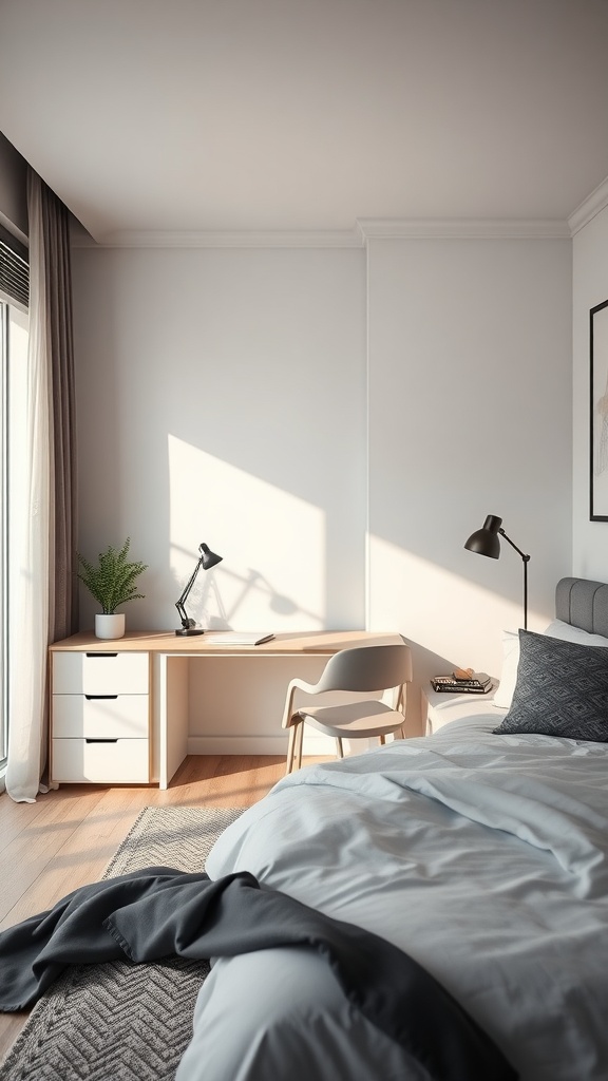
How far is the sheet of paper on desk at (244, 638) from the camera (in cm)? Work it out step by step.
Edge pixels: (207, 637), (273, 639)
Real span ≈ 31.3 cm
Span in pixels = √((273 - 207)² + (639 - 637)²) = 66 px
Focal length ≈ 820 px
Distance = focal length × real span / span in pixels = 820 × 31.3 / 66 = 388.9 cm
